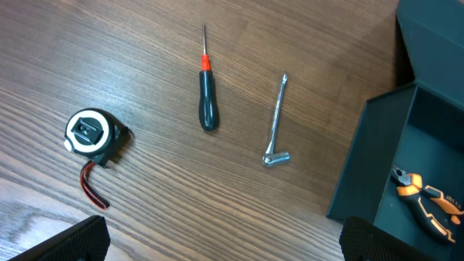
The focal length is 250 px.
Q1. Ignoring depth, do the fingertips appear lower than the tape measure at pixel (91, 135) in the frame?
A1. Yes.

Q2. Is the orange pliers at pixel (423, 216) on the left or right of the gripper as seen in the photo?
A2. Right.

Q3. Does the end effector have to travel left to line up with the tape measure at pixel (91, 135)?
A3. Yes.

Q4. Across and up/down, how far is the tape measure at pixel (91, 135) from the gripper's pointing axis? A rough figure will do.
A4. Left by 14 centimetres, down by 4 centimetres.

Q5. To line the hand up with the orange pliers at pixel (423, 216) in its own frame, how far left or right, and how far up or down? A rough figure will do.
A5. Right by 27 centimetres, down by 17 centimetres.

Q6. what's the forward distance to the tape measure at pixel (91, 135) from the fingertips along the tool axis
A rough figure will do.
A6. 17 centimetres.

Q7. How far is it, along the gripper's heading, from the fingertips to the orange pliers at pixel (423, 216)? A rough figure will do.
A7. 18 centimetres.

